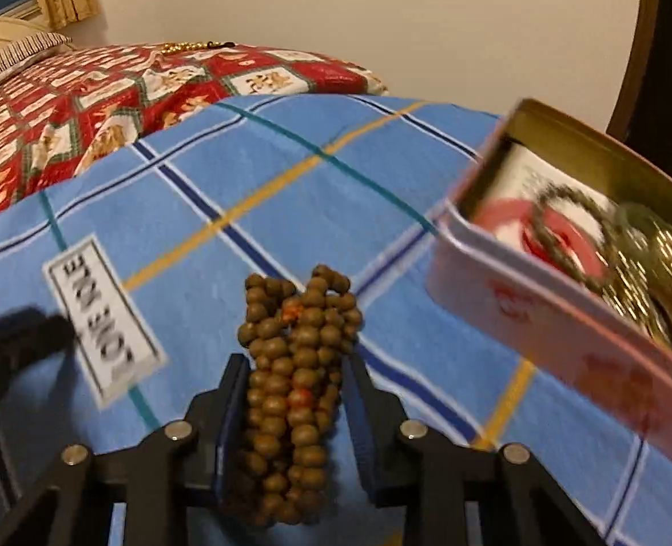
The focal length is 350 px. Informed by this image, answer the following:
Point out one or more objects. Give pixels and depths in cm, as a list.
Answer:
- open pink tin (582,338): 10.3 cm

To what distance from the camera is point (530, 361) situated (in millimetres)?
129

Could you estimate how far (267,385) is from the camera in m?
0.10

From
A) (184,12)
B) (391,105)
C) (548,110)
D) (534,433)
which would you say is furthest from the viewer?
(184,12)

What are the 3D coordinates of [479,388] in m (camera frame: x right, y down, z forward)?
(0.056, 0.044, 0.122)

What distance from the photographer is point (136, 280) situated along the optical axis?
0.480ft

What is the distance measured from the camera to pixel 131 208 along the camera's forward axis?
0.562ft

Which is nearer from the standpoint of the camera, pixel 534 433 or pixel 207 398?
pixel 207 398

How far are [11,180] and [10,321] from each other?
222 mm

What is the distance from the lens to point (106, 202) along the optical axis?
0.563 feet

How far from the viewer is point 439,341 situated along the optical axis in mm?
135

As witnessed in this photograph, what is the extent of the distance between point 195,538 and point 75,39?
229.1 centimetres

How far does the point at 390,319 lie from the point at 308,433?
0.06 metres

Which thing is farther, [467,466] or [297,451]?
[297,451]

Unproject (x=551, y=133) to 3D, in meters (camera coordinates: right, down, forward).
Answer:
(0.147, -0.092, 0.189)

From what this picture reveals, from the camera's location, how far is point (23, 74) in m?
0.76

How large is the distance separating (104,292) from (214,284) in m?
0.06

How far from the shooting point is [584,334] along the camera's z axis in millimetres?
101
